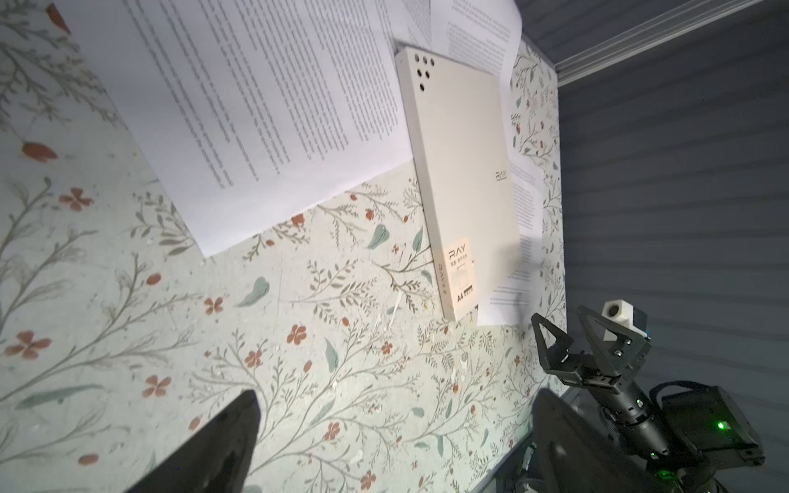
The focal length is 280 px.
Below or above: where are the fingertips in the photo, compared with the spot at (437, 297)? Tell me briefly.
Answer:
In the photo, the fingertips are below the spot at (437, 297).
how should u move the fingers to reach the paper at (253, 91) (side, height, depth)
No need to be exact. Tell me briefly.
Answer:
11 cm left, 9 cm up and 19 cm forward, gripper frame.
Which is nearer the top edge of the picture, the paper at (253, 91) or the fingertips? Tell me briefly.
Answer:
The paper at (253, 91) is closer to the top edge than the fingertips.
